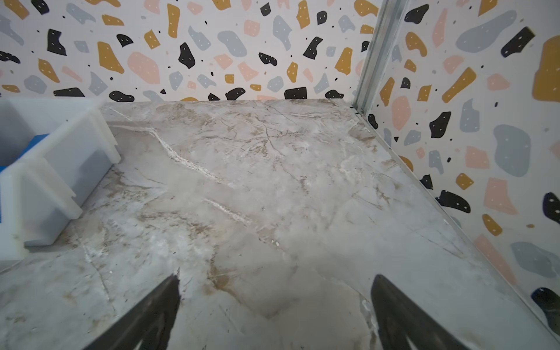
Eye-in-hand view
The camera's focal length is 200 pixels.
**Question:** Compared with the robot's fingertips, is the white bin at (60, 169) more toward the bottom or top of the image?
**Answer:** top

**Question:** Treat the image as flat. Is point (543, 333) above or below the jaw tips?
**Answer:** below

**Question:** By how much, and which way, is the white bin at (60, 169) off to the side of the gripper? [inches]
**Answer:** left: 8.3

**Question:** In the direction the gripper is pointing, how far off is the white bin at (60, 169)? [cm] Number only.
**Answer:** 11.5

